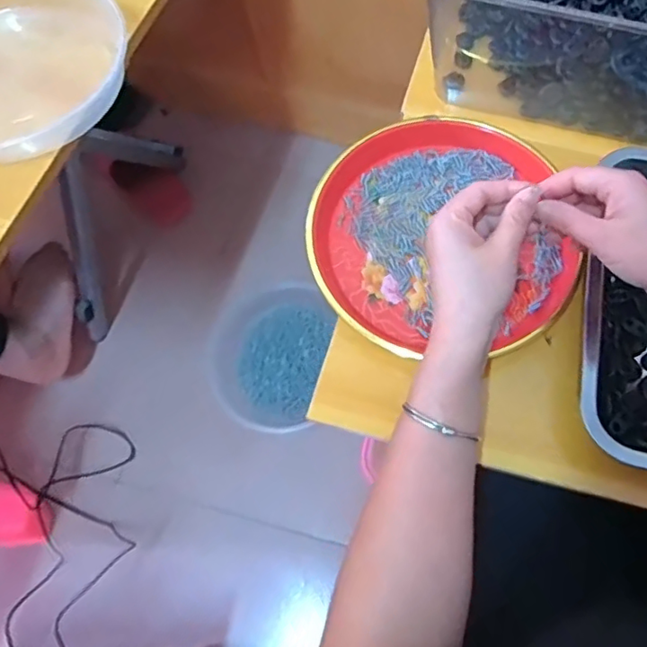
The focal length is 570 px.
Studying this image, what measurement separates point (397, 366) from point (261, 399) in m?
0.470

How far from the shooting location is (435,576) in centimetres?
33.0

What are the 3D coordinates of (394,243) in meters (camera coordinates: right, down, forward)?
(0.063, -0.068, 0.470)

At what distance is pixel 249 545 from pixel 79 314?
448 millimetres

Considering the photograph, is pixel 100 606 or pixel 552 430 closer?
pixel 552 430

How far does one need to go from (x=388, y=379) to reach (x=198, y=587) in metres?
0.621

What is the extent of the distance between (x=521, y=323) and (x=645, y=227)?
137 mm

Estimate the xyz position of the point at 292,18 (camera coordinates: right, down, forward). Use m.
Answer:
(-0.047, -0.498, 0.893)

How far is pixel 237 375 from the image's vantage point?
3.020 ft

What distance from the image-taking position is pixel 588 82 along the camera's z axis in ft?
1.587

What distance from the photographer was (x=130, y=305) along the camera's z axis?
1.080 m

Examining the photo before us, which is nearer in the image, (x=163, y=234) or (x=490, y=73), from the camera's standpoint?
(x=490, y=73)

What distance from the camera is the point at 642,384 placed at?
417 mm

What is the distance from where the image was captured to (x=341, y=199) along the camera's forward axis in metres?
0.491

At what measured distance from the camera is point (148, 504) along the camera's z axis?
0.951 m

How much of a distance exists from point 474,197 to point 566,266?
0.132 metres

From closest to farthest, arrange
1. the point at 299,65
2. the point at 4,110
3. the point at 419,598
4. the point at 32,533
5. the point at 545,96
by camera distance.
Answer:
the point at 419,598 < the point at 545,96 < the point at 4,110 < the point at 32,533 < the point at 299,65

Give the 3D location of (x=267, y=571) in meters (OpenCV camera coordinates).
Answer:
(-0.071, 0.359, 0.909)

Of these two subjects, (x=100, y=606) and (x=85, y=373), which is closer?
(x=100, y=606)

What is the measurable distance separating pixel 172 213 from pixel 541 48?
799 millimetres

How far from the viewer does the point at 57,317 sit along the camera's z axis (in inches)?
37.40

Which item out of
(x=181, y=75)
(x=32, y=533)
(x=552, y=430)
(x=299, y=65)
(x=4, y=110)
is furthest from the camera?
(x=181, y=75)

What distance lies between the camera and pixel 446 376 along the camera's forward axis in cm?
34.8
